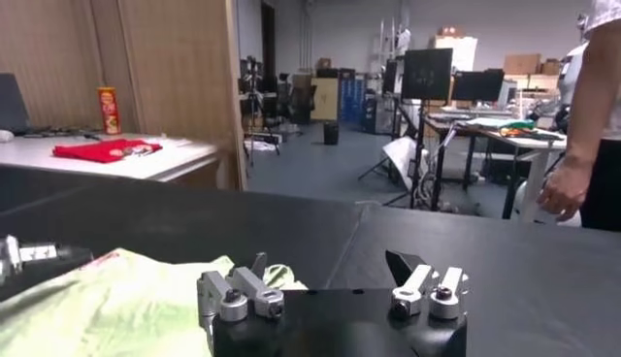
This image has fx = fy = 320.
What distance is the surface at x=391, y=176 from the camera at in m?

3.57

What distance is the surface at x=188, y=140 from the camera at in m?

1.31

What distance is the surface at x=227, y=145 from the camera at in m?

1.34

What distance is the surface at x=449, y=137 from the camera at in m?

2.04

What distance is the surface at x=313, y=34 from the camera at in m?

7.41

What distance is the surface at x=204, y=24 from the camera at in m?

1.45

